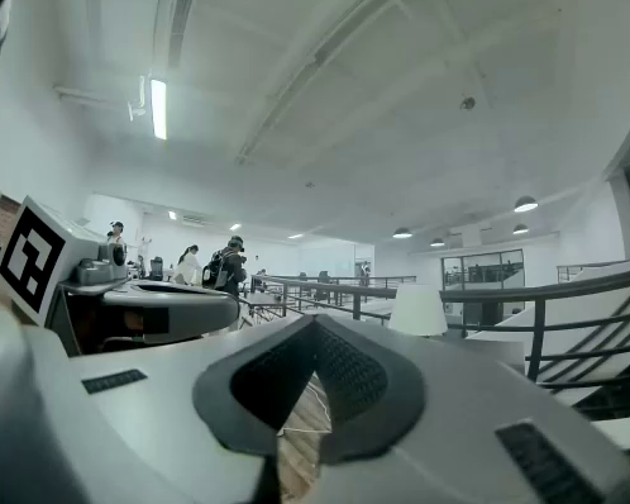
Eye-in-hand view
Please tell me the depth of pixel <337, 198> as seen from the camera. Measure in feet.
~16.3 feet
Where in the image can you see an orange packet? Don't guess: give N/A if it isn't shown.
N/A
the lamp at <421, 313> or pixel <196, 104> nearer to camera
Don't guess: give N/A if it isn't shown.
the lamp at <421, 313>
